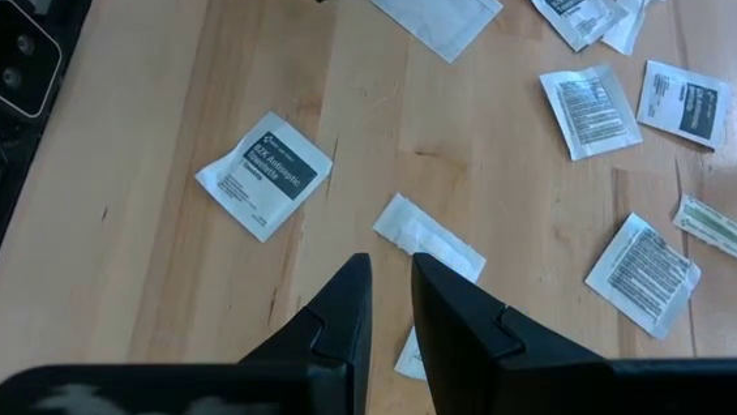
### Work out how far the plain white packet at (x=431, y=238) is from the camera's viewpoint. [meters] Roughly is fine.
Somewhere near 0.23 m.

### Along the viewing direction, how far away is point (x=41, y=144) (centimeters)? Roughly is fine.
21 cm, roughly.

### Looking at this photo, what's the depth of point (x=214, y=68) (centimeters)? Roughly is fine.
24 cm.

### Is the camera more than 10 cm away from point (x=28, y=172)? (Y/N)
Y.

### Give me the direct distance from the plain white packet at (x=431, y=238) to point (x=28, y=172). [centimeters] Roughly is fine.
Looks like 21 cm.

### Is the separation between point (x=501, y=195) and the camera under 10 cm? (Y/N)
N.

